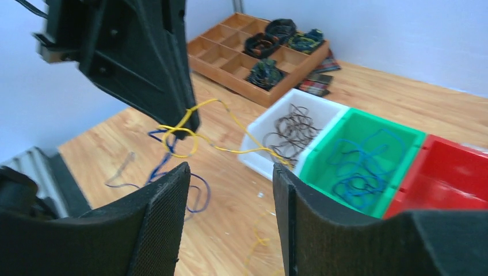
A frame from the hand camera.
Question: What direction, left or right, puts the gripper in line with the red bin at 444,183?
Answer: Right, as far as I can tell.

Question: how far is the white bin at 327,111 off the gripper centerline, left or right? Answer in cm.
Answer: Probably 16.5 cm to the right.

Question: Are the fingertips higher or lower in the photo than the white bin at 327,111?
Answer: In the photo, the fingertips appear lower than the white bin at 327,111.

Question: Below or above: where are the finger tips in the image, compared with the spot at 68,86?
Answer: In the image, the finger tips are below the spot at 68,86.

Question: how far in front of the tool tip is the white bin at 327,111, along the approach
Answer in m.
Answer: Approx. 0.252 m.

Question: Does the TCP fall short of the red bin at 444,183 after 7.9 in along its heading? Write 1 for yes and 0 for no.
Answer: 0

